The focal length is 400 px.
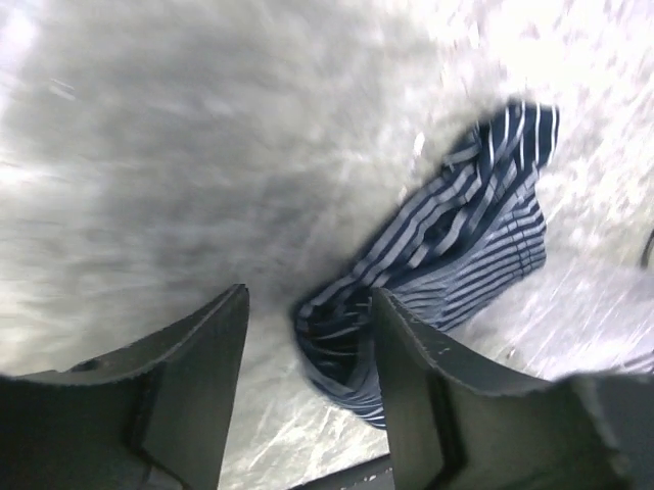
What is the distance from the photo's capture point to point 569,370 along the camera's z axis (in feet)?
1.353

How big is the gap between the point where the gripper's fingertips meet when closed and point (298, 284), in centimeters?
1.9

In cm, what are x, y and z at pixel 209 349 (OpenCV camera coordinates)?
(-3.0, 2.7, 10.4)

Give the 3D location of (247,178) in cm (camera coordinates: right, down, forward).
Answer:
(-2.6, -2.3, 13.4)

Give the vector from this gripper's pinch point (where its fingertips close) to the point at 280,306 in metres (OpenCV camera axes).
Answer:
(-0.013, 0.007, 0.019)

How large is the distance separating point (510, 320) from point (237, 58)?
10.05 inches

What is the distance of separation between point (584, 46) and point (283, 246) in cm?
17.6

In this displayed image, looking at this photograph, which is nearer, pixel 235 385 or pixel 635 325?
pixel 235 385

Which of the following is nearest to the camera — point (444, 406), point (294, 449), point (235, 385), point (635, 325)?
point (444, 406)

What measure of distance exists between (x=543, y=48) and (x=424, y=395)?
0.574ft

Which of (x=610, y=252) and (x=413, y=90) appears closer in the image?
(x=413, y=90)

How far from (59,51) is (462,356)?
0.117m

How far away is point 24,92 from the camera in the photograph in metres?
0.095

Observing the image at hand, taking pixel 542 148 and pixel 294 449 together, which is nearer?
pixel 542 148

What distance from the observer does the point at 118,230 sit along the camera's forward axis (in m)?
0.121

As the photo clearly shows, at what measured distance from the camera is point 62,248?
11.5cm

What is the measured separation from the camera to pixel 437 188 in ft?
0.579

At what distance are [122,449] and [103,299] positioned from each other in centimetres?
7.8

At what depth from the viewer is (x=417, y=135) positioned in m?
0.163

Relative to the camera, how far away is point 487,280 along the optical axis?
0.229 m

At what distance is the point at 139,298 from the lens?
134 mm

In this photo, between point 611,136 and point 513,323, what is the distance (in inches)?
5.44

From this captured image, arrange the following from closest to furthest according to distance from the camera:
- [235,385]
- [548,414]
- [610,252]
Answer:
[548,414] → [235,385] → [610,252]

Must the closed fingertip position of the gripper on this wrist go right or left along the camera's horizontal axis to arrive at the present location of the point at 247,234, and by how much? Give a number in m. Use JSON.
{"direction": "left", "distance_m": 0.022}

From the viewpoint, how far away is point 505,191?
19.6 centimetres

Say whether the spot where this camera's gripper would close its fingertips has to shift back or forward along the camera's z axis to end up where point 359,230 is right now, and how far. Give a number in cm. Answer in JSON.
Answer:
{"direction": "forward", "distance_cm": 2.2}

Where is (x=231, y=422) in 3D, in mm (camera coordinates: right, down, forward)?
(-44, 82, 186)
